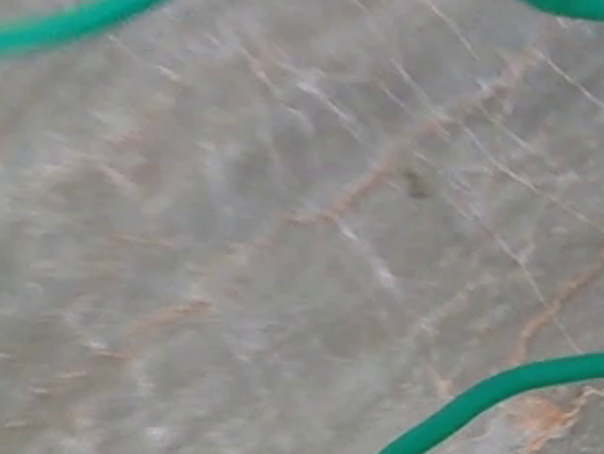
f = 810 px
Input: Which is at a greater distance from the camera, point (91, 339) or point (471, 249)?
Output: point (91, 339)
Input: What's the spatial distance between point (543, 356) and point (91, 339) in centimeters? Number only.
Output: 12.8
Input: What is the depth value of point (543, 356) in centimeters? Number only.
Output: 17.7
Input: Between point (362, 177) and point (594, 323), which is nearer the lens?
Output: point (594, 323)
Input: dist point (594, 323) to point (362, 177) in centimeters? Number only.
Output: 6.6
